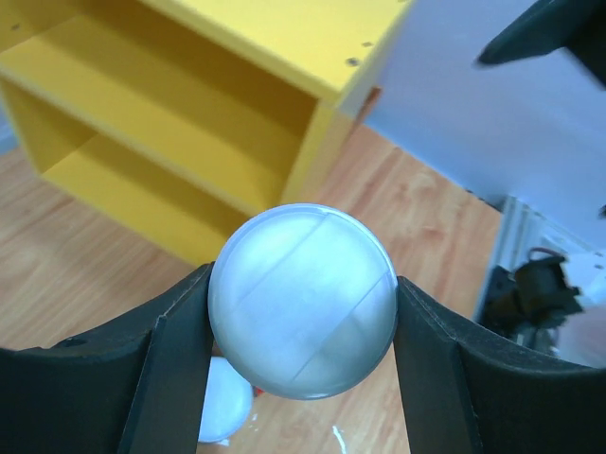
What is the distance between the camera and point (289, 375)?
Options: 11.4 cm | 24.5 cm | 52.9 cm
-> 11.4 cm
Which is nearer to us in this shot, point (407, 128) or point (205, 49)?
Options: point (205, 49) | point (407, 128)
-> point (205, 49)
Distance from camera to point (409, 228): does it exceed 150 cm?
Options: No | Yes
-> No
